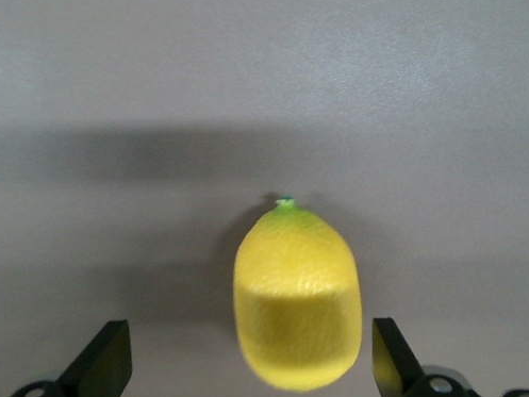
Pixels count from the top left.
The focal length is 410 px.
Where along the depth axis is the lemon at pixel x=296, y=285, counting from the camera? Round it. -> roughly 7 inches
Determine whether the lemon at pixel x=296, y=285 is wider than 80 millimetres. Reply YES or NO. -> NO
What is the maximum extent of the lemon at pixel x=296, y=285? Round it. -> roughly 4 inches
